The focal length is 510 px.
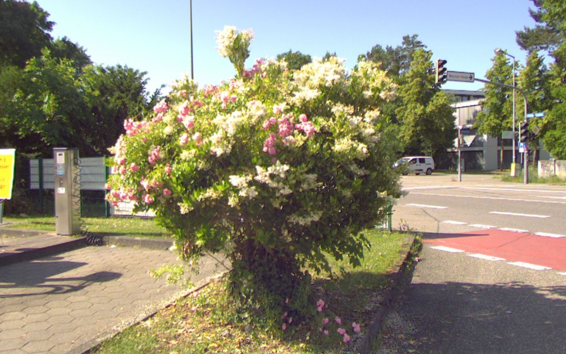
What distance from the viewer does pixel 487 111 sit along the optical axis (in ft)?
239

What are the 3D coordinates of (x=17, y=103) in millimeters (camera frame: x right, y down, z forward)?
(-8627, -2289, 15578)

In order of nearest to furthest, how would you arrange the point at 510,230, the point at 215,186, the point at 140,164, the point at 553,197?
1. the point at 215,186
2. the point at 140,164
3. the point at 510,230
4. the point at 553,197

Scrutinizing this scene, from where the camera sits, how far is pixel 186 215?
3.67 m

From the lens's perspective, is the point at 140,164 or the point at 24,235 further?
the point at 24,235

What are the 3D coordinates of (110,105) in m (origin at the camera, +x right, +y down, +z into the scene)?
(-5.77, -2.30, 16.31)

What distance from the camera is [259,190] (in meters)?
3.30

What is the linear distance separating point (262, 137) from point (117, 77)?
16.7 meters

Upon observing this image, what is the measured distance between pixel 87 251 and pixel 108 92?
11169 mm

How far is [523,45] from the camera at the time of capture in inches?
1642

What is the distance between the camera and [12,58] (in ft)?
153

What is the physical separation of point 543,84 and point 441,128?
12.6 m

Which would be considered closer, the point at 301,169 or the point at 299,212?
the point at 301,169

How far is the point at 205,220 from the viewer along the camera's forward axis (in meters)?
4.38

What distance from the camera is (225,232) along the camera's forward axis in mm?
4564

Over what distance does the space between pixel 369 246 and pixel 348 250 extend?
0.51 meters

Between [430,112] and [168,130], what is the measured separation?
5335 cm

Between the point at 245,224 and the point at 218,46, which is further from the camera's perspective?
the point at 245,224

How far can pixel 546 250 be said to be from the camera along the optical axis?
787 centimetres

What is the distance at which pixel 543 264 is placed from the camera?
23.3 feet

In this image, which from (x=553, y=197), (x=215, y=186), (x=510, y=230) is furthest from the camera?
(x=553, y=197)

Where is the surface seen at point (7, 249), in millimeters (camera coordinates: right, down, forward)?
(-3958, 1003, 6924)

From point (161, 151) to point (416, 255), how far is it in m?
5.02
